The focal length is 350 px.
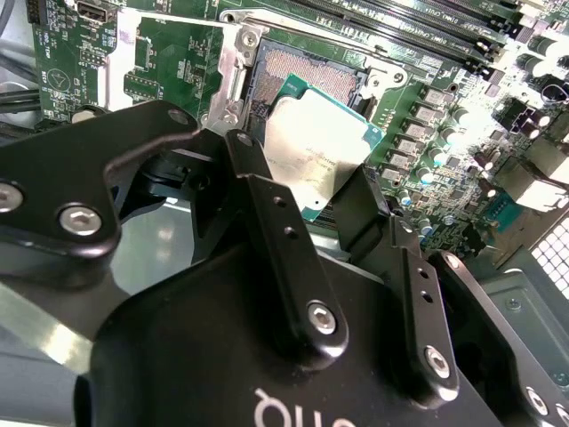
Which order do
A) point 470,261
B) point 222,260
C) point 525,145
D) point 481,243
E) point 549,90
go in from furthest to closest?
point 470,261, point 481,243, point 525,145, point 549,90, point 222,260

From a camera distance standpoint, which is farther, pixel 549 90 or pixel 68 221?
pixel 549 90

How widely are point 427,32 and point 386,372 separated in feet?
0.559

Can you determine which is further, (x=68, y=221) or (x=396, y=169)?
(x=396, y=169)

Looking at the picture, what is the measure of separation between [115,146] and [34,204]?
0.088 feet

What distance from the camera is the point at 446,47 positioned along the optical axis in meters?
0.181

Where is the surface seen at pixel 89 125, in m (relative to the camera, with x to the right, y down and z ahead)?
(-0.047, -0.021, 0.085)

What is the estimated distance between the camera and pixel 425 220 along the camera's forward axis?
9.95 inches

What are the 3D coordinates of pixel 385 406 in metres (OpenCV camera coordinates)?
(0.020, 0.037, 0.067)

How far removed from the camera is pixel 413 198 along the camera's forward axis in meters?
0.241

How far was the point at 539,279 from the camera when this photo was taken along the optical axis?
21.0 cm

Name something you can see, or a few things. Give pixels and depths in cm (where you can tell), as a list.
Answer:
- silver chip [316,151]: 15.0 cm
- open socket [307,76]

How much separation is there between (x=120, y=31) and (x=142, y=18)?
5.0 centimetres

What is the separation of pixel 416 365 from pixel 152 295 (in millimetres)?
53

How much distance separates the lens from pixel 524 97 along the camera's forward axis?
0.198 meters

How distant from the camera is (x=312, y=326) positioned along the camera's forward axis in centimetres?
6.4

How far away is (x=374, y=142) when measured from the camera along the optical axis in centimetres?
15.0

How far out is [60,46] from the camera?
0.608 feet
